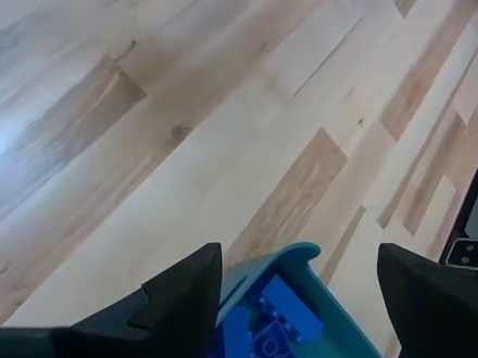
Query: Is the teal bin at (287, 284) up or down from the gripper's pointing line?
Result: down
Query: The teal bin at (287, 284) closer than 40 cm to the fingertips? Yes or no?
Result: yes
